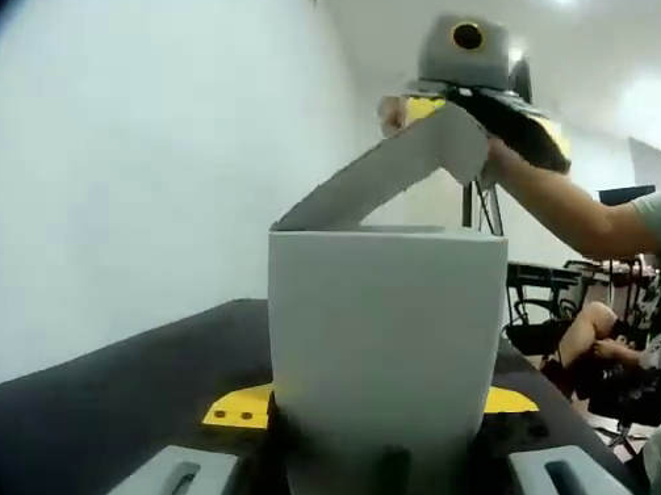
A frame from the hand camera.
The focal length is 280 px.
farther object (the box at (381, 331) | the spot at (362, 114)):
The spot at (362, 114).
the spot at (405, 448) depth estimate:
7 centimeters.
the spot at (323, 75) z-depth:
146 centimeters.
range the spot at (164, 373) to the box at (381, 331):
36 centimeters.
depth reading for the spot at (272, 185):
101 centimeters.
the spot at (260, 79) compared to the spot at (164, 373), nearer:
The spot at (164, 373).
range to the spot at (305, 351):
8 centimeters.
